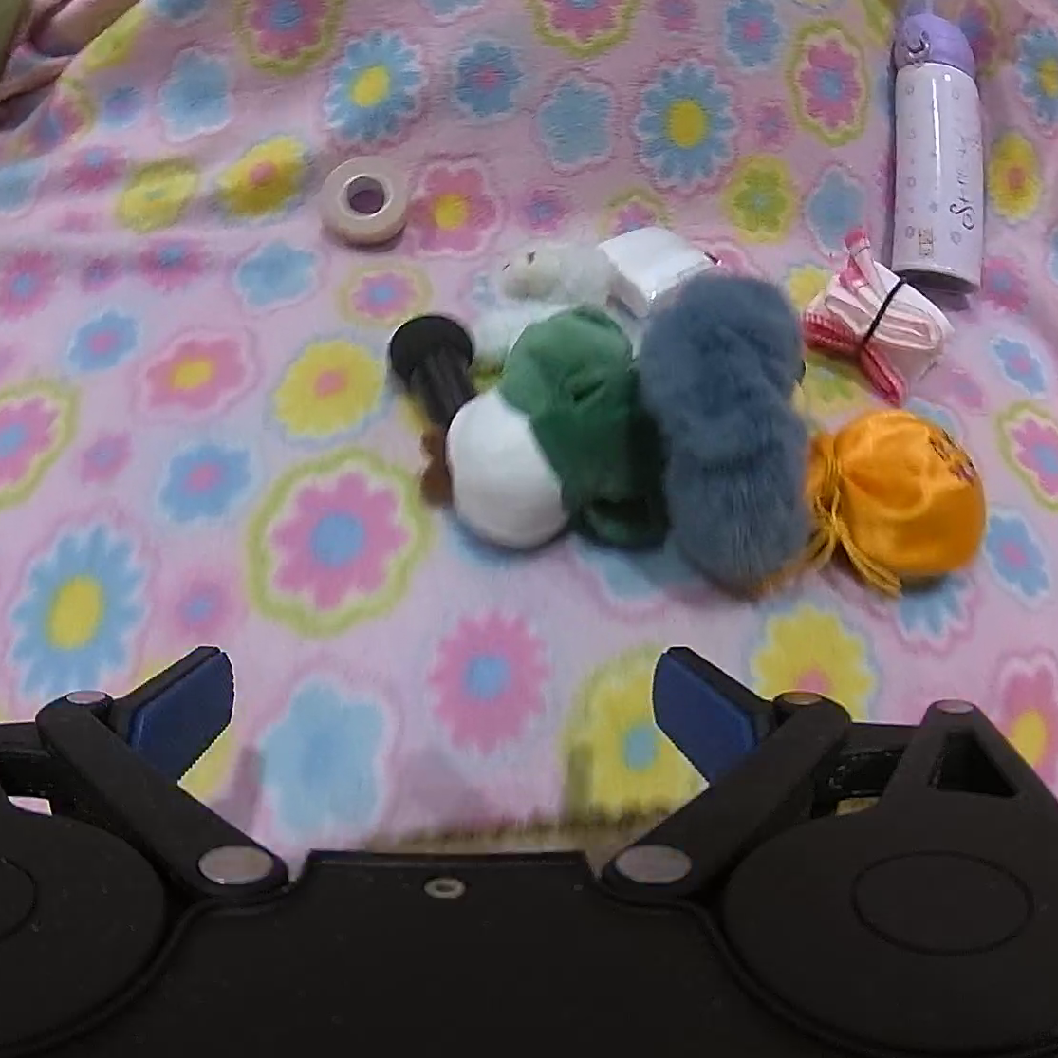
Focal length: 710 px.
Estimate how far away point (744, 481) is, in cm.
19.7
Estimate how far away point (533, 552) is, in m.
0.26
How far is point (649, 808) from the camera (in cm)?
19.8
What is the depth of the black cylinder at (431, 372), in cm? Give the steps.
Real span ≈ 3.6 cm
Endpoints: (406, 392), (471, 342)
Apparent span = √((471 - 406)² + (392 - 342)²) = 82 px
Depth = focal length · real span / apparent span = 710 · 3.6 / 82 = 31.2 cm
